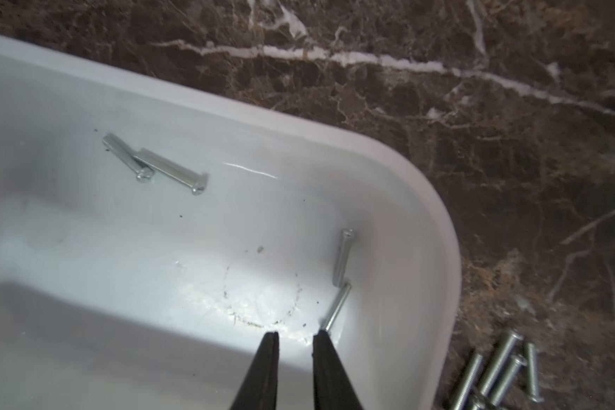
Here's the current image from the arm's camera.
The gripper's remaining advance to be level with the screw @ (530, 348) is 3.3 cm.
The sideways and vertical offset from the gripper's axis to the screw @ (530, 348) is 14.6 cm to the right and 4.7 cm down.
